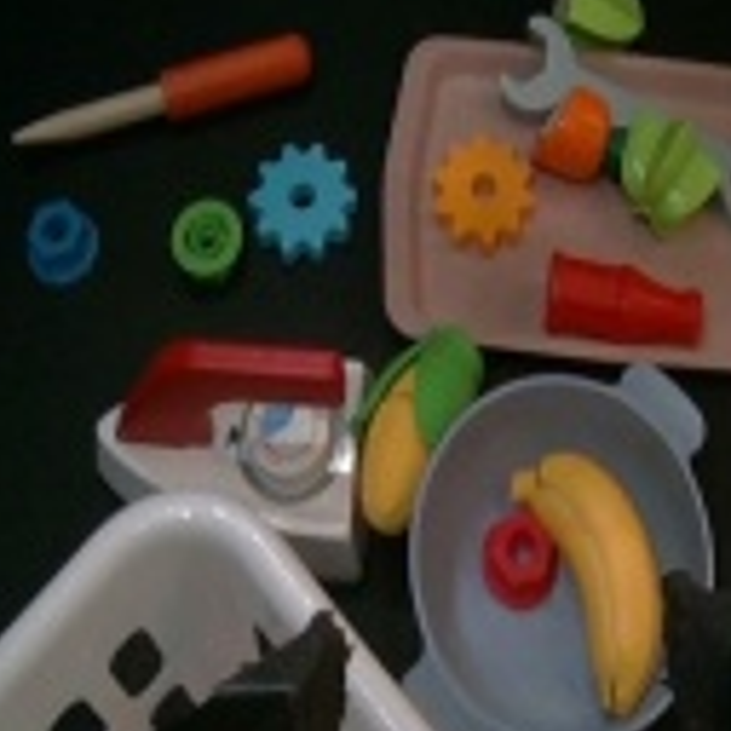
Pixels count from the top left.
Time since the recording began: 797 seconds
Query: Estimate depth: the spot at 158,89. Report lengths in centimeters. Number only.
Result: 49.5
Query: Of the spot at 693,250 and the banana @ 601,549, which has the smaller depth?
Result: banana @ 601,549
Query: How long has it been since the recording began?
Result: 797 seconds
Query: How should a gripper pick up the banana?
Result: Close gently around its middle and lift it straight up, clear of the rim around it.
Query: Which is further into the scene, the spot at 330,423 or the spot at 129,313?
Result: spot at 129,313
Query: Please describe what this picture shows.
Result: Assorted colourful toys, including play food, gears and a wrench, are spread over a dark surface with a pink tray, a grey pan and a white basket.
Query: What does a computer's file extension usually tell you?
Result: It usually indicates what type of file it is, such as .txt for plain text.
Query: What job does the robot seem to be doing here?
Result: It looks like it is picking up or sorting toys, though the exact goal isn't clear.
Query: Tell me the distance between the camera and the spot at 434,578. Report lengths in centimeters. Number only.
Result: 36.9
